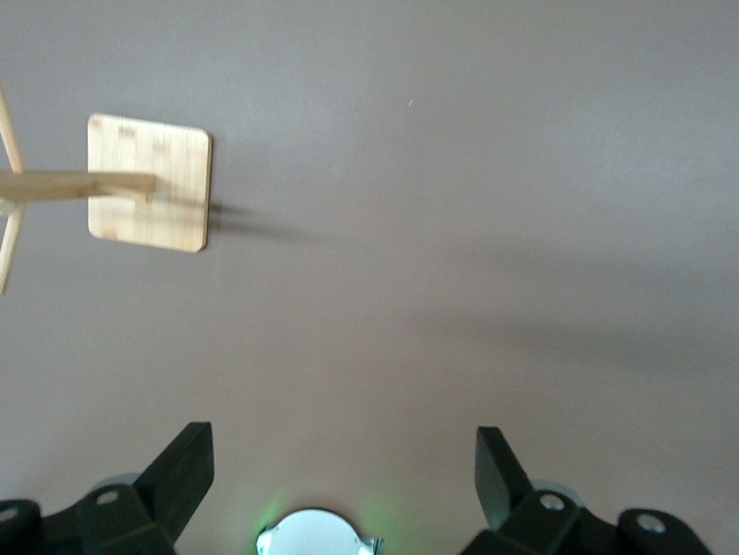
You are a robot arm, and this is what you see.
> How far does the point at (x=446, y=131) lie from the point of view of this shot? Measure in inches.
22.5 in
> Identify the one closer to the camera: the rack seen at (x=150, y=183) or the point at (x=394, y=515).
the rack seen at (x=150, y=183)
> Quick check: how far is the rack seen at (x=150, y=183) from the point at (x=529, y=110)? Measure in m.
0.493 m
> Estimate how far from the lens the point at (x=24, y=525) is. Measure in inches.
3.7 in
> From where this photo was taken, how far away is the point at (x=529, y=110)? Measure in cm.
56.1 cm
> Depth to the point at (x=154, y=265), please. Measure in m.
0.626 m
